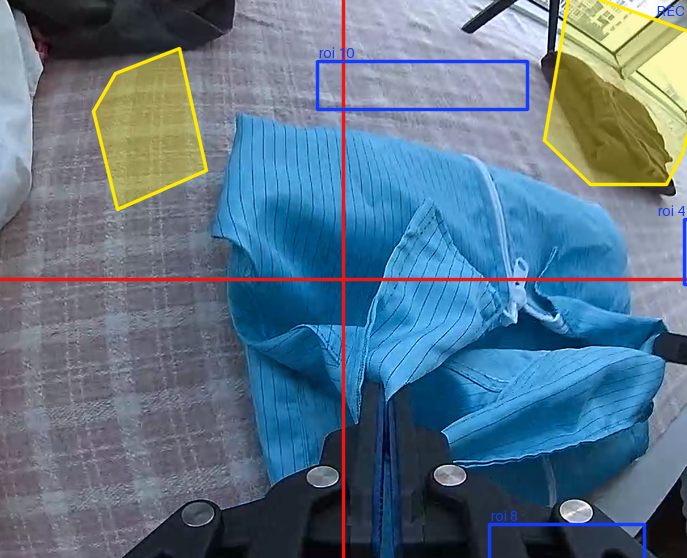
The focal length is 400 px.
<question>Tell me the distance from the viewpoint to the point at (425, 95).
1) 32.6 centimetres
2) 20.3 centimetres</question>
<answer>1) 32.6 centimetres</answer>
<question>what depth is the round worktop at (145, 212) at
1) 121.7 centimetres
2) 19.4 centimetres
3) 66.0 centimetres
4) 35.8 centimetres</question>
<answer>2) 19.4 centimetres</answer>
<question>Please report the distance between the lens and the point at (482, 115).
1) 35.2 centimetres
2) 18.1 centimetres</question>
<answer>1) 35.2 centimetres</answer>
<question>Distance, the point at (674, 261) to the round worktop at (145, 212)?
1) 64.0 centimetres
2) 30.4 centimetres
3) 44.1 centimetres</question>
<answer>1) 64.0 centimetres</answer>
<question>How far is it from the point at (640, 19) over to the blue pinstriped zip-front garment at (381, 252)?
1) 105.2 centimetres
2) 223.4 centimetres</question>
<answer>1) 105.2 centimetres</answer>
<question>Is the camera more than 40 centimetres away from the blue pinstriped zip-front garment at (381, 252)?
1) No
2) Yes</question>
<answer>1) No</answer>
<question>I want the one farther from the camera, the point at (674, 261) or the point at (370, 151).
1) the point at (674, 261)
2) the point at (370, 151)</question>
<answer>1) the point at (674, 261)</answer>
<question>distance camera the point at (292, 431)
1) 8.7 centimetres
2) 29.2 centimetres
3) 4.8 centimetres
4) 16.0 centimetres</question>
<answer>4) 16.0 centimetres</answer>
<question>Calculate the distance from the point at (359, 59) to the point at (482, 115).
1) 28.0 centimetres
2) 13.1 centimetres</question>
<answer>2) 13.1 centimetres</answer>
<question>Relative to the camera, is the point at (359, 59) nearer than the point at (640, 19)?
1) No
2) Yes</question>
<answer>2) Yes</answer>
